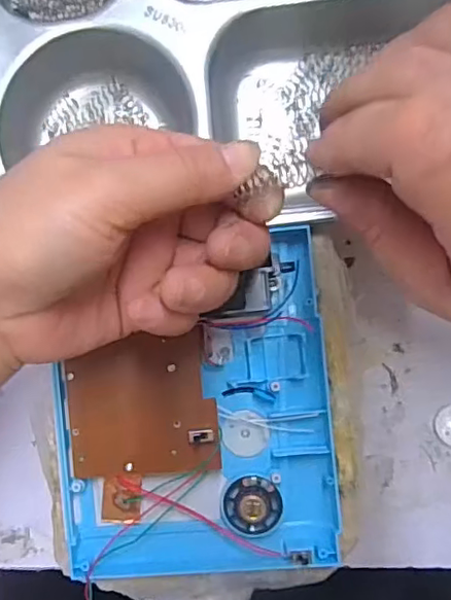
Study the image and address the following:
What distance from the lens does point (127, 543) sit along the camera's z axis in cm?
28.3

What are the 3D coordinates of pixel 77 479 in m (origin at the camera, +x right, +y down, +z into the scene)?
(-0.075, 0.091, 0.285)

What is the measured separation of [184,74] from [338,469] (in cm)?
20.6

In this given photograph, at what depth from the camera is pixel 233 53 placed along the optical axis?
0.31 m

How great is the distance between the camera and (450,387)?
0.33 metres

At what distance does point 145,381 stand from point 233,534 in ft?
0.29

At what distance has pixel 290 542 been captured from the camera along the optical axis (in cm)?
28.4

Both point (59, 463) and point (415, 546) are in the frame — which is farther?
point (415, 546)

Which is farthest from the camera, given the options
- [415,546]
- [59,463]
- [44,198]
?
[415,546]

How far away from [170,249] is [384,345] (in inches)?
6.08

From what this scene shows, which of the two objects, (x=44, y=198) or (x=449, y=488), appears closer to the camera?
(x=44, y=198)

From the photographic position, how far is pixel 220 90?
1.029ft

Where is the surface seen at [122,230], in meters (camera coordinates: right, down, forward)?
(-0.034, -0.022, 0.189)

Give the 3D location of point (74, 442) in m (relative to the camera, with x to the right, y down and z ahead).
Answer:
(-0.076, 0.072, 0.285)

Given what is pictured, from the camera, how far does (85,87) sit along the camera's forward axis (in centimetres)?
32.6

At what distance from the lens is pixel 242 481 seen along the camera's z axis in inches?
11.38

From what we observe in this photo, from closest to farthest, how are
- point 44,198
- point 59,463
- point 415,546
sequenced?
point 44,198 → point 59,463 → point 415,546

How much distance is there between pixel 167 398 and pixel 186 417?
1.3cm

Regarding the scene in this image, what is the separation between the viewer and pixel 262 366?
0.985 ft

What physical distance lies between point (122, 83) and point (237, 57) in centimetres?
6.4

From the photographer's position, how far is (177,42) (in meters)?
0.30

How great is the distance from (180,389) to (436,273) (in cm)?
13.7

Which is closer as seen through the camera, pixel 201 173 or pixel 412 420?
pixel 201 173
